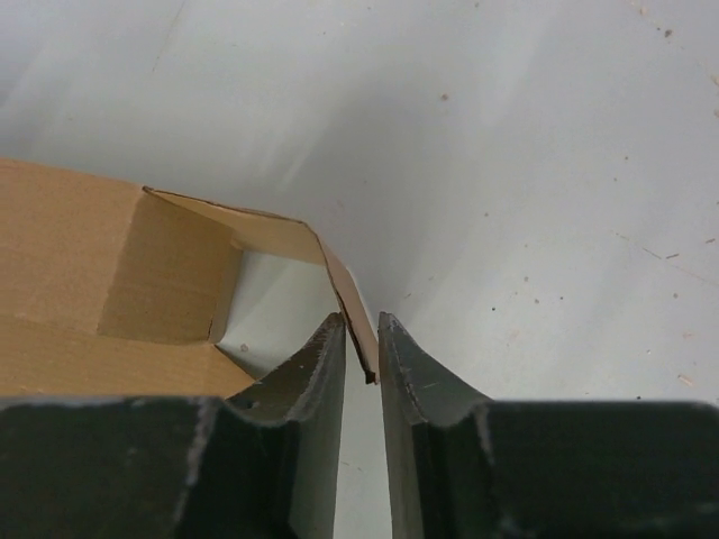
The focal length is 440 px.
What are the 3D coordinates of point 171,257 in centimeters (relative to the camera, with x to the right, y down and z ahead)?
(-7.1, -0.2, 15.7)

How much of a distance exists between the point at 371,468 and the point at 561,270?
0.437 ft

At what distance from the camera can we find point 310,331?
8.55 inches

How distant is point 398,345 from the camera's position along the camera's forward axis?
0.349 feet

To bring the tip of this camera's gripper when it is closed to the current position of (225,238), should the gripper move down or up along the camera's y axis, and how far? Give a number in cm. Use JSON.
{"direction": "up", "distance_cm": 2.8}

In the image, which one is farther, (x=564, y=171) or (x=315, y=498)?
(x=564, y=171)

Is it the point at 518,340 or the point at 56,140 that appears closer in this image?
the point at 518,340

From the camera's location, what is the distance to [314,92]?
233 millimetres

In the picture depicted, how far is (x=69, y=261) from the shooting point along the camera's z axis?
135 millimetres

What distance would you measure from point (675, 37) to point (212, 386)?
299mm

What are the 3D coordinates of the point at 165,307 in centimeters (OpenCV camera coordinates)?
(-7.5, 1.6, 16.0)

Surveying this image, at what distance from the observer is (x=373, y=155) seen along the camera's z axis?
22.6cm

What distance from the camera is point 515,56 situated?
0.23m

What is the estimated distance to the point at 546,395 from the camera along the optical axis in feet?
0.67

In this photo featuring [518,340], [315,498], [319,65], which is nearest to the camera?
[315,498]

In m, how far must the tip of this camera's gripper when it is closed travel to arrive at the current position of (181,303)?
0.07

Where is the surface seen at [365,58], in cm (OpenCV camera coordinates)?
(-0.1, -11.0, 23.4)

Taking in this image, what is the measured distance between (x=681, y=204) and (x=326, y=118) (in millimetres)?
184

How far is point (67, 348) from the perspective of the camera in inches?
8.79

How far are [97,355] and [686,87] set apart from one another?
33.4cm

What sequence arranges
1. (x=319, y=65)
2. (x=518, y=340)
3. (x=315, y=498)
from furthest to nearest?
(x=319, y=65), (x=518, y=340), (x=315, y=498)

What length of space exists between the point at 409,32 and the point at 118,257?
0.616ft

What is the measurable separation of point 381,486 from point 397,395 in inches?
5.82

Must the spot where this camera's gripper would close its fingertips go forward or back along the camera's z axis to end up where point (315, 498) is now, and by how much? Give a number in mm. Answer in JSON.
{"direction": "back", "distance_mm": 85}

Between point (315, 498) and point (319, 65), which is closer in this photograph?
point (315, 498)

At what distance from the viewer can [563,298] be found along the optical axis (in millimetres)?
210

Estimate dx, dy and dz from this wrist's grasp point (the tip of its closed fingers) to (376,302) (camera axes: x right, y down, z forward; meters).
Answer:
(0.006, 0.002, 0.066)
